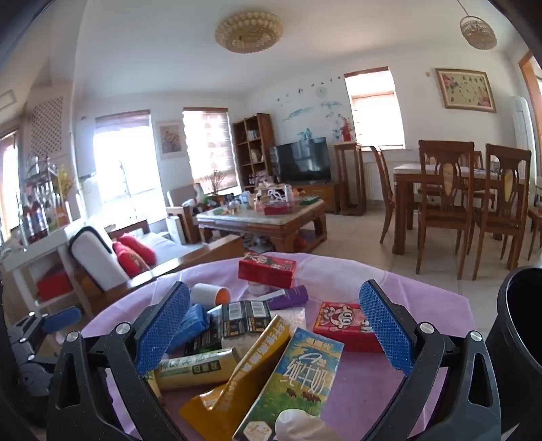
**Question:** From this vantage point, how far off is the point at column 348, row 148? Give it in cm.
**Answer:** ~278 centimetres.

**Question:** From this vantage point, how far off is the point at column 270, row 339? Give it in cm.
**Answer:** ~15 centimetres.

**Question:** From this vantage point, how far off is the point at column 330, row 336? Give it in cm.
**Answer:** ~18 centimetres.

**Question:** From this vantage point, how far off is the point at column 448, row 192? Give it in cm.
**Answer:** ~104 centimetres.

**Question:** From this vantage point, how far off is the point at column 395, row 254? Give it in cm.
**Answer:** ~167 centimetres.

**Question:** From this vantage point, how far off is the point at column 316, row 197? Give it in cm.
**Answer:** ~216 centimetres.

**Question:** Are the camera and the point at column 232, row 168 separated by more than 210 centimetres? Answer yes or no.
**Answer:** Yes.

